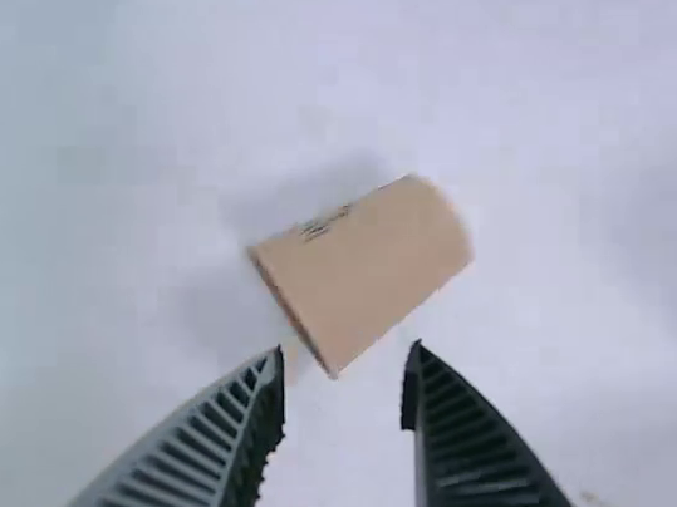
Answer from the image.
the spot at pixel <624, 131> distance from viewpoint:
33 cm
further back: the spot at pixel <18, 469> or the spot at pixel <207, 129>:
the spot at pixel <207, 129>
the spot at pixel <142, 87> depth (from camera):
36 cm
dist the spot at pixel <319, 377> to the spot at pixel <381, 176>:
12 cm
